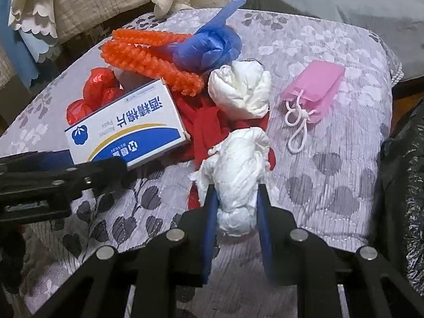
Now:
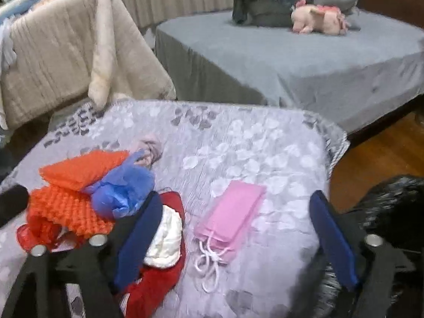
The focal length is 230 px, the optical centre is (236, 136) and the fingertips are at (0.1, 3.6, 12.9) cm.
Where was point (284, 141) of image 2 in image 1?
[354, 46]
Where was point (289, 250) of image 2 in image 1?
[370, 123]
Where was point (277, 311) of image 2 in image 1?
[365, 176]
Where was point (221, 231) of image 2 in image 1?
[311, 90]
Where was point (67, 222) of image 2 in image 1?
[146, 67]
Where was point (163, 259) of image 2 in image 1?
[253, 109]
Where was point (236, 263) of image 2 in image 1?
[322, 128]
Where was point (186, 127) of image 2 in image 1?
[258, 27]
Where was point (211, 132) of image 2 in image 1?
[283, 32]
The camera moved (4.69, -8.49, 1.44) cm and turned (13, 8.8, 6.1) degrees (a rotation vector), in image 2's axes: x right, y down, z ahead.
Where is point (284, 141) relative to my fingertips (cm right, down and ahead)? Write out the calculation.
In image 1: (354, 46)
Lens distortion: too large to triangulate
Depth by eye ≈ 31.9 cm
Right of the camera = (x - centre x) · depth / focal length = (284 - 236) · 31.9 / 230 = 6.7 cm
Down from the camera = (y - centre y) · depth / focal length = (141 - 136) · 31.9 / 230 = 0.7 cm
Offset = (right, down, depth) - fingertips = (6.7, 0.7, 31.9) - (0.1, 3.6, 12.9) = (6.6, -2.9, 19.0) cm
Between the fingers? no
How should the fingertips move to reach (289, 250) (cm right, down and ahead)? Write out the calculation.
In image 1: (370, 123)
Lens distortion: too large to triangulate
Depth by eye ≈ 18.9 cm
Right of the camera ≈ 4.8 cm
Down from the camera ≈ 10.5 cm
Offset = (right, down, depth) - fingertips = (4.8, 10.5, 18.9) - (0.1, 3.6, 12.9) = (4.7, 6.9, 6.0) cm
Between the fingers? no
